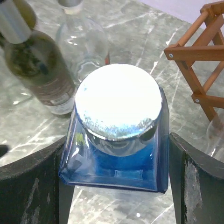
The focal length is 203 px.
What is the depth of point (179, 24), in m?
0.546
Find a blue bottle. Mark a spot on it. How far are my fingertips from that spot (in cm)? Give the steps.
Where the fingertips would meet: pixel (124, 136), depth ≈ 14.9 cm
Blue bottle: pixel (117, 163), depth ≈ 10.5 cm
Forward = object depth − fingertip depth = 10.5 − 14.9 = -4.4 cm
Right of the fingertips ≈ -0.2 cm
Down from the fingertips ≈ 0.9 cm
Straight-line distance = √(forward² + right² + down²) = √((-4.4)² + (-0.2)² + 0.9²) = 4.5 cm
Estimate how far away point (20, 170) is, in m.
0.077
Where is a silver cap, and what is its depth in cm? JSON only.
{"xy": [119, 100], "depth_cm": 9.6}
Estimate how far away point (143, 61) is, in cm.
50.0
